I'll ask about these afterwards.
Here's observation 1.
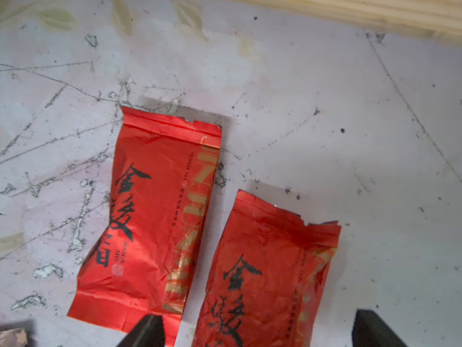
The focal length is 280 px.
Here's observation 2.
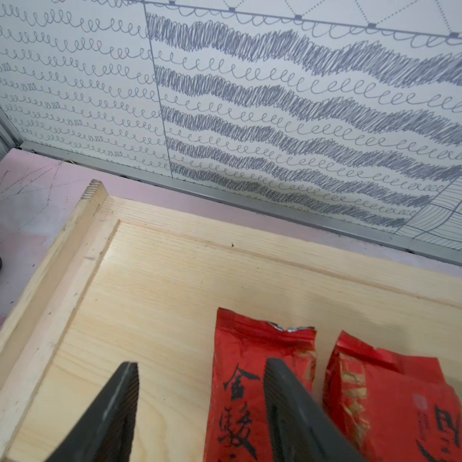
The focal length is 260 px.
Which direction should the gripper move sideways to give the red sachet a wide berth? left
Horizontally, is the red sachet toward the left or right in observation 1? left
